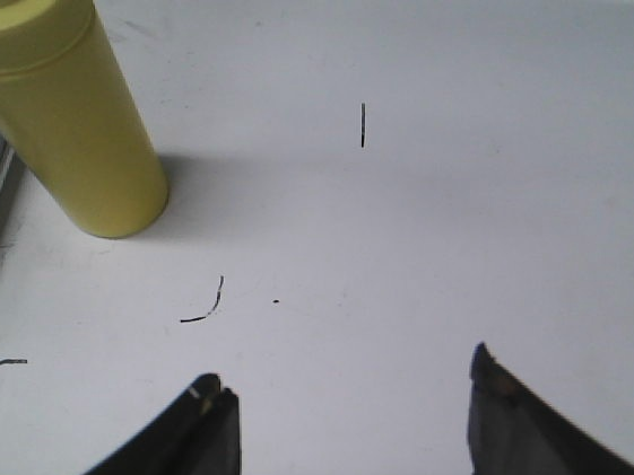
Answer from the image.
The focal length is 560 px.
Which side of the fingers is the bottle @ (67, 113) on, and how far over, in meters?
0.124 left
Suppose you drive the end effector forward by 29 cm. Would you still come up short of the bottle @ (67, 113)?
Nope.
